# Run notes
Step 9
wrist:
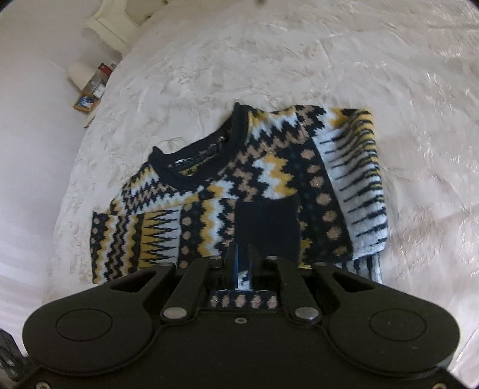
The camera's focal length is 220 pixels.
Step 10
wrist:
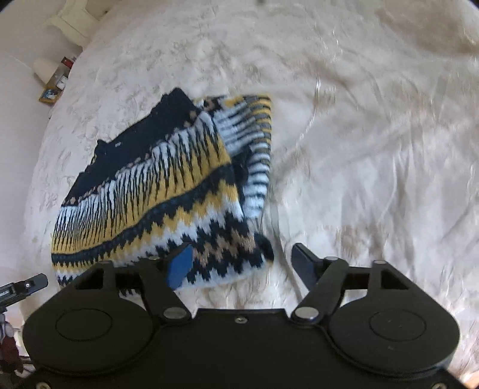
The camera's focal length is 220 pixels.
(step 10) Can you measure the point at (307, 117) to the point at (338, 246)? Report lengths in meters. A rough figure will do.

0.14m

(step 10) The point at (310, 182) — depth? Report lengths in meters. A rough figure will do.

0.21m

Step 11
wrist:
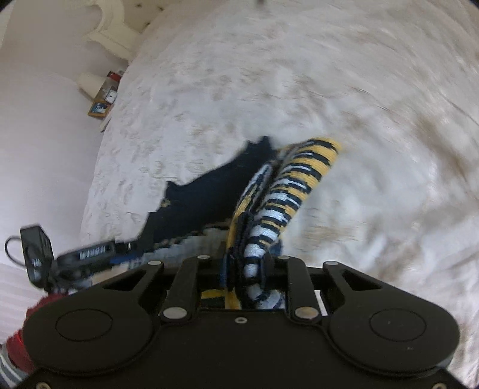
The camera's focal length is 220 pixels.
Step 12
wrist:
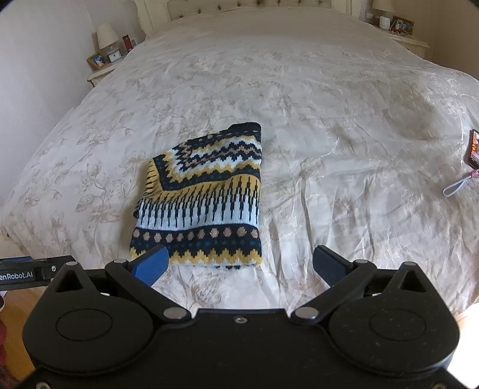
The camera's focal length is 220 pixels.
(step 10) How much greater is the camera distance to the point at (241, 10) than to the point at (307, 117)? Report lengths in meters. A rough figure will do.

0.12m

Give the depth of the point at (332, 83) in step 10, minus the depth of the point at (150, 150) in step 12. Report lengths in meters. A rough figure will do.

-0.25m

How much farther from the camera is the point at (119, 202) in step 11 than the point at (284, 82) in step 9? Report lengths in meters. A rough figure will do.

0.25m

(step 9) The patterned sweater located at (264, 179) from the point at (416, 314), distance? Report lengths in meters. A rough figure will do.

0.19m

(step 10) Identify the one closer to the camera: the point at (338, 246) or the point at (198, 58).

the point at (338, 246)

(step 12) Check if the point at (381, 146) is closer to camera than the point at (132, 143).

yes

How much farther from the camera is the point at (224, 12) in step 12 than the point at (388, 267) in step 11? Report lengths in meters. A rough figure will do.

1.02m

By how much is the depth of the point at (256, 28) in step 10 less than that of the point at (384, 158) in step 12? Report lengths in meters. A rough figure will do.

0.05m

